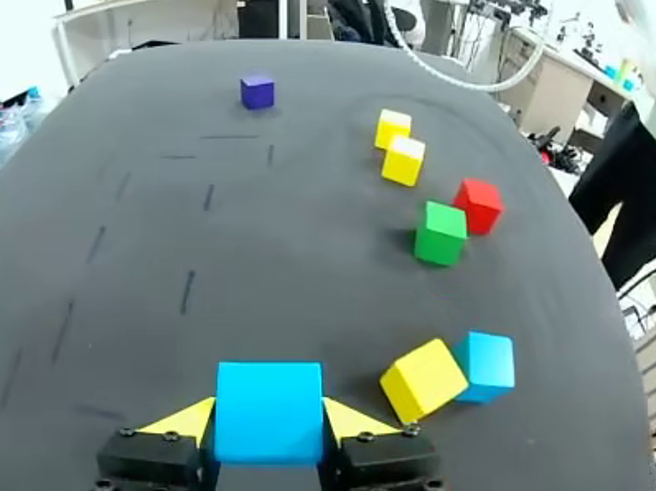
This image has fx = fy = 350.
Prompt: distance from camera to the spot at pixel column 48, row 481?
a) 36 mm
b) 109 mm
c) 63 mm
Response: b) 109 mm

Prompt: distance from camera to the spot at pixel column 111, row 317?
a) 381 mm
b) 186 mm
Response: b) 186 mm

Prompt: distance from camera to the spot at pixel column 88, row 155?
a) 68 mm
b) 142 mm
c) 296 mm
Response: c) 296 mm

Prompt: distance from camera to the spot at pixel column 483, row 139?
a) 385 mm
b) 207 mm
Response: a) 385 mm

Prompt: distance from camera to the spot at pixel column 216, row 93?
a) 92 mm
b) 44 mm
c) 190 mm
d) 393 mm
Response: d) 393 mm

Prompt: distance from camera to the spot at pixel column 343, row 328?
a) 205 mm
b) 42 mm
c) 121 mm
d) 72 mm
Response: a) 205 mm

